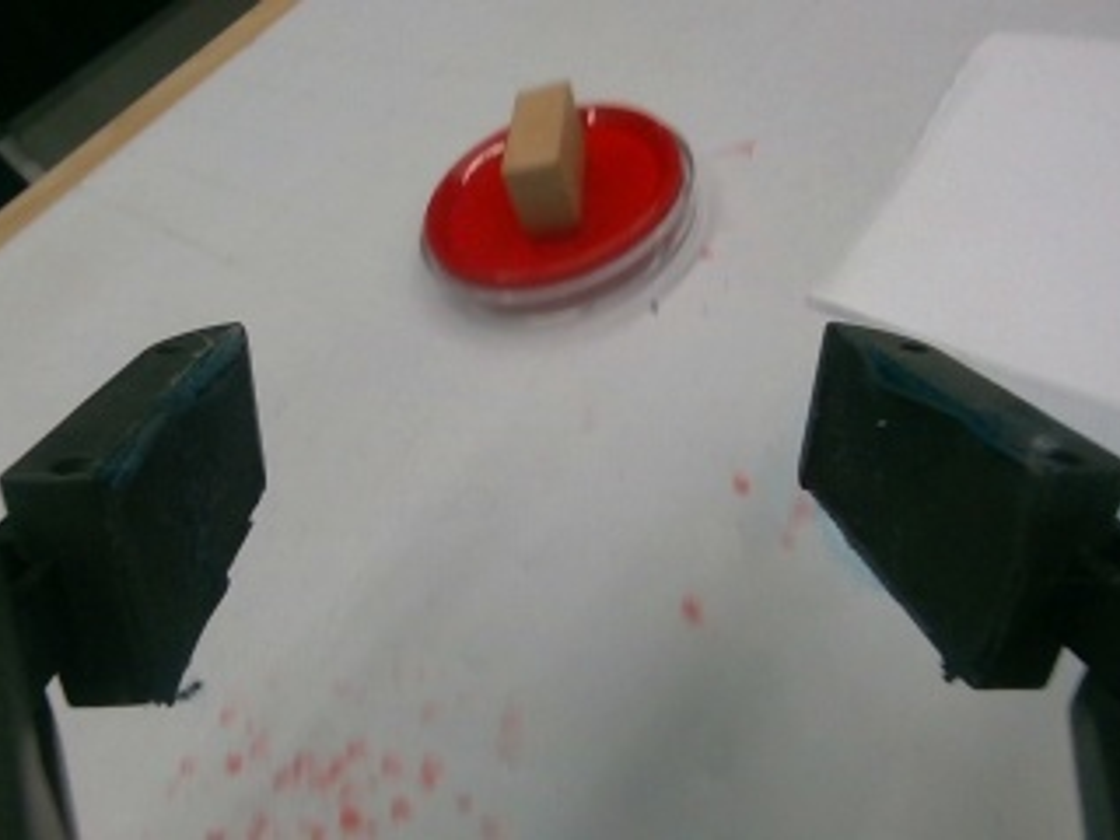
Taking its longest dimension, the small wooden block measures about 39 mm.
